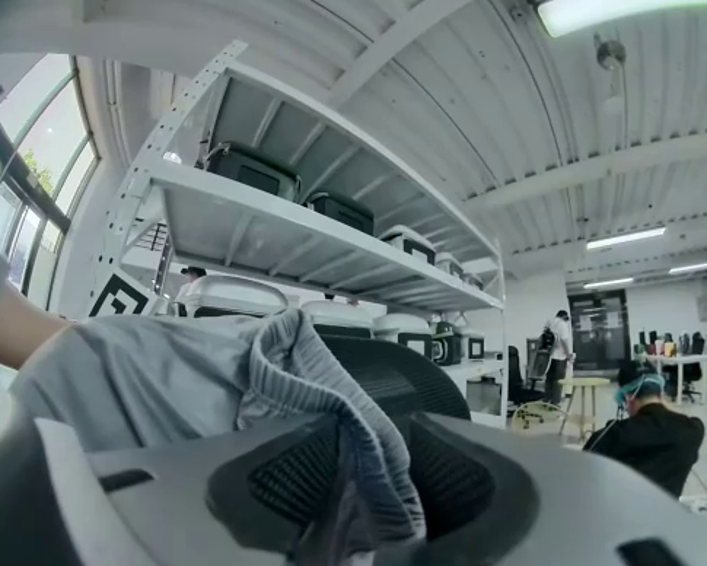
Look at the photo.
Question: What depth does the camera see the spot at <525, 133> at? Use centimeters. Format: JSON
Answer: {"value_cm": 140.7}

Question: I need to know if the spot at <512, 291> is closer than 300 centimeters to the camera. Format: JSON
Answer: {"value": false}

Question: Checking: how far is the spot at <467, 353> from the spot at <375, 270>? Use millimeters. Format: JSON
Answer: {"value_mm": 911}

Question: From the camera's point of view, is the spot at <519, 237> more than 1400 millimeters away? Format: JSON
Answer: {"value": true}

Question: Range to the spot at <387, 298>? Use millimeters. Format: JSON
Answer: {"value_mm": 1415}

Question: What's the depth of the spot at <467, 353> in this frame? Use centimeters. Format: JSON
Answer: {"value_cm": 127.4}

